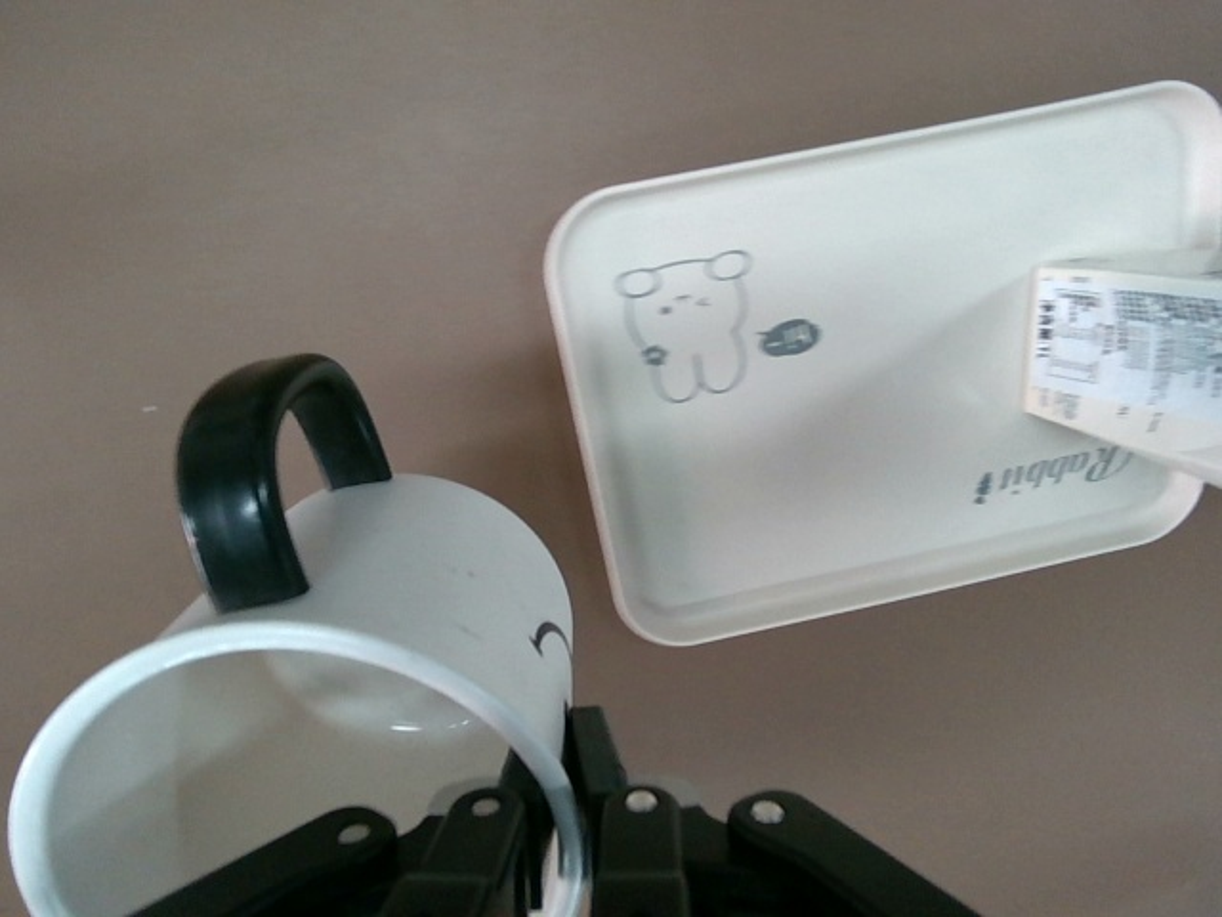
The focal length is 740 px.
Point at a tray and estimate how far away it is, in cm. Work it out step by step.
Position in the image: (791, 333)
Edge pixels: (872, 139), (957, 584)
Apparent size = sqrt((957 - 872)^2 + (584 - 139)^2) = 453 px
True size: about 22.1 cm
Depth = focal length * true size / apparent size = 740 * 22.1 / 453 = 36.1 cm
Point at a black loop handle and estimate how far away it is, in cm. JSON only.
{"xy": [239, 539], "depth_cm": 11.3}
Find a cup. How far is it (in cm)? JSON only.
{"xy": [375, 682], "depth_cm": 19.8}
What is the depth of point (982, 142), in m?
0.325
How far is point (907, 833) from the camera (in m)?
0.437
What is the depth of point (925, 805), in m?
0.431
